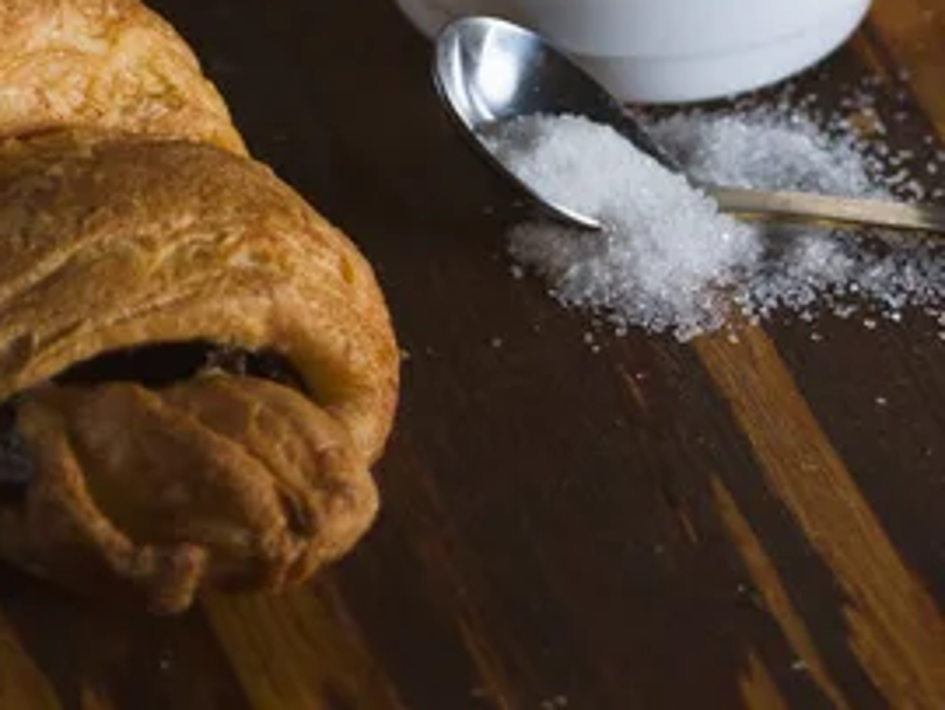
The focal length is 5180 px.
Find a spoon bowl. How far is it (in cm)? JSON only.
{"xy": [523, 89], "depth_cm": 73.1}
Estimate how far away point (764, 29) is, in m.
0.736
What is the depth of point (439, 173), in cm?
73.3
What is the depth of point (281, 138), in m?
0.740
